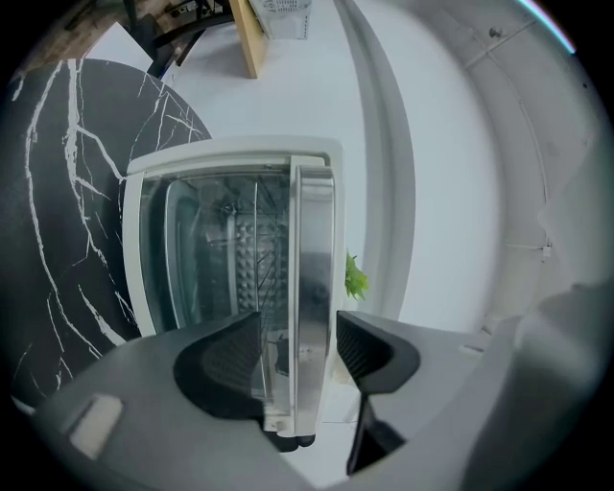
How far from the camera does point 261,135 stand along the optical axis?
0.351ft

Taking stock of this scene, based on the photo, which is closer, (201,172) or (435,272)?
(201,172)

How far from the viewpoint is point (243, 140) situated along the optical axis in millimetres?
106

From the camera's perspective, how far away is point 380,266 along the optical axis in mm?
737

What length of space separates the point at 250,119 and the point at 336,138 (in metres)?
0.436

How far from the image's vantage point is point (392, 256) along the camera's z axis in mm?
702

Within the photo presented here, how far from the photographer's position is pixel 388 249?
2.392 ft

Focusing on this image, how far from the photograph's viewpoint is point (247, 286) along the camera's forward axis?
1.134 ft

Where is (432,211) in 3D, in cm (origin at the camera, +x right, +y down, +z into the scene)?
(62.4, -15.2, 55.8)

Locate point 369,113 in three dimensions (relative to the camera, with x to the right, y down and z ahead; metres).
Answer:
(0.381, -0.740, 0.621)

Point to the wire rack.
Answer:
(252, 254)

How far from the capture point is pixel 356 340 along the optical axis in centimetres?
6.8

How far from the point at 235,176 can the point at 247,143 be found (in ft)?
0.123

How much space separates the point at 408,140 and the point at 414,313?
2.907 feet

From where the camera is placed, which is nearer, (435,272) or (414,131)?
(414,131)

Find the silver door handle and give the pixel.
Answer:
(312, 287)

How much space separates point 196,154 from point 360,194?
707mm

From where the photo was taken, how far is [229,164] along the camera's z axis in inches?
4.37

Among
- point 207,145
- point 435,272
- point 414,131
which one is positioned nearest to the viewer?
point 207,145
